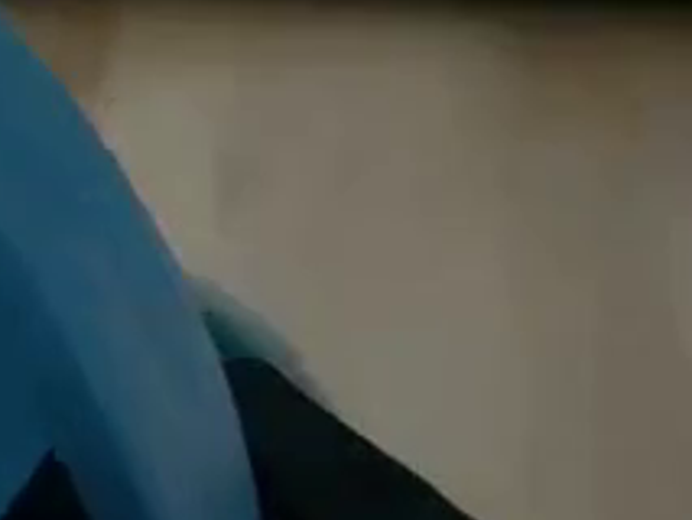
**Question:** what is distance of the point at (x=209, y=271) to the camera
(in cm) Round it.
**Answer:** Somewhere near 30 centimetres.

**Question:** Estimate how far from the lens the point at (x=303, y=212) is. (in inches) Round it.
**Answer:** The depth is 12 inches.

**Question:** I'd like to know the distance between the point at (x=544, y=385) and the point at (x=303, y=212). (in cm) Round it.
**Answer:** Best guess: 8 centimetres.

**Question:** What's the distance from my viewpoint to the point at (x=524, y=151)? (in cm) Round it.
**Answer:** 34 centimetres from the camera.

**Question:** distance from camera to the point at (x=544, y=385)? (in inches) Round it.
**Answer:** The depth is 12 inches.

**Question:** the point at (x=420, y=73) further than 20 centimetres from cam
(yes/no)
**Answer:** yes

